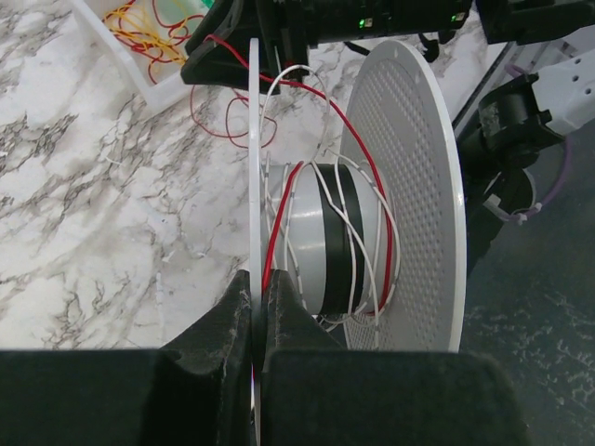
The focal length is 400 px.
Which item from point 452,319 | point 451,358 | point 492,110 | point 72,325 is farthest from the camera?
point 492,110

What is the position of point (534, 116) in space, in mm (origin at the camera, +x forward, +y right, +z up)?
(427, 247, 111)

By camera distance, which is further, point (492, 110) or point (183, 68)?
point (492, 110)

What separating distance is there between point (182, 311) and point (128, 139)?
0.717 feet

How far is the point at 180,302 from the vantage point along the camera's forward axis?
1.444ft

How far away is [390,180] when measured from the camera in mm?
181

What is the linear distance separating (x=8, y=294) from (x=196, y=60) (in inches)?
12.48

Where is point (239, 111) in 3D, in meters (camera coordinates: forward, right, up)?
(0.525, -0.076, 0.146)

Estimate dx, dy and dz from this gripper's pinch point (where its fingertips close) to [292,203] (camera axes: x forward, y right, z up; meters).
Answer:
(0.031, 0.010, 0.029)

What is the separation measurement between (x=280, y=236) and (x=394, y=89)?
8.3 centimetres

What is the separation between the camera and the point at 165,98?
18.56 inches

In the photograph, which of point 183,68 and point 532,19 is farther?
point 183,68

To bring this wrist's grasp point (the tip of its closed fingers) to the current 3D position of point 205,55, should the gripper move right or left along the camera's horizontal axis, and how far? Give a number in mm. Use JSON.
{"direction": "left", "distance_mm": 55}

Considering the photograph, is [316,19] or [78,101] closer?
[316,19]

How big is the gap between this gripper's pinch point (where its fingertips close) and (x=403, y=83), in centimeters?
10.0

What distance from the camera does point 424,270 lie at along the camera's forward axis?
0.490 ft

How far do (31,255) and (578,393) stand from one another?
667 millimetres

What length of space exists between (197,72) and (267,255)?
0.719 feet

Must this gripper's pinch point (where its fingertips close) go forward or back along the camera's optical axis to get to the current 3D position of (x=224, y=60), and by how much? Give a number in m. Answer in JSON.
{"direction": "forward", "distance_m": 0.148}

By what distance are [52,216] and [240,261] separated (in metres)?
0.21

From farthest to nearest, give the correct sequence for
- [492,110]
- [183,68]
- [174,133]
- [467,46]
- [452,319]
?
[467,46]
[174,133]
[492,110]
[183,68]
[452,319]

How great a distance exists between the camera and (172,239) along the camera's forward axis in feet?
1.50

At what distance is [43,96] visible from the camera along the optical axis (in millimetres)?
476

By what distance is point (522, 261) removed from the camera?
54.5 cm

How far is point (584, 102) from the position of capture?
0.40 m

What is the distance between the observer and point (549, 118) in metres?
0.42

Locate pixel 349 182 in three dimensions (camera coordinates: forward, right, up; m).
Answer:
(0.191, 0.024, 0.019)
